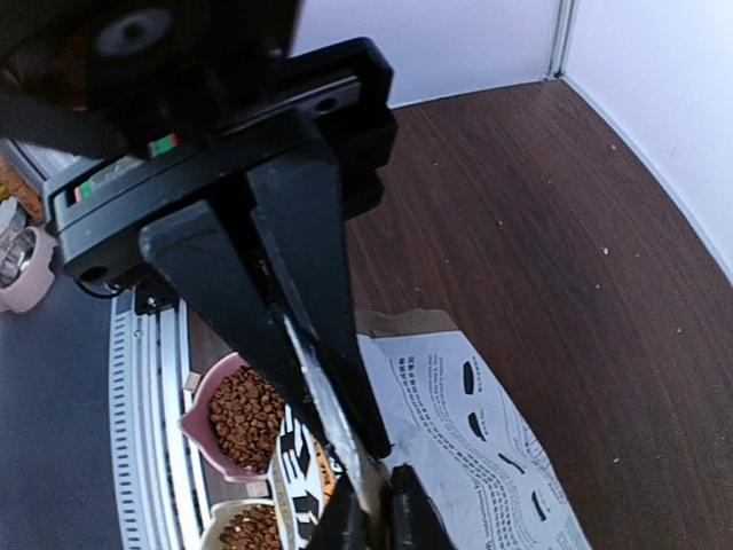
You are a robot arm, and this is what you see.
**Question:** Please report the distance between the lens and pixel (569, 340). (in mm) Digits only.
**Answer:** 382

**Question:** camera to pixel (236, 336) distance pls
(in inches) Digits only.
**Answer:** 3.4

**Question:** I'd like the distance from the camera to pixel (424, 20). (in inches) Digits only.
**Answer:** 20.8

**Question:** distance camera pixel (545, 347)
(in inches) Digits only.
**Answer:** 15.0

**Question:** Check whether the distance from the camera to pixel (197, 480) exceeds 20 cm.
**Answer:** Yep.

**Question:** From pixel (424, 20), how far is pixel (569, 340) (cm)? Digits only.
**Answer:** 51.5

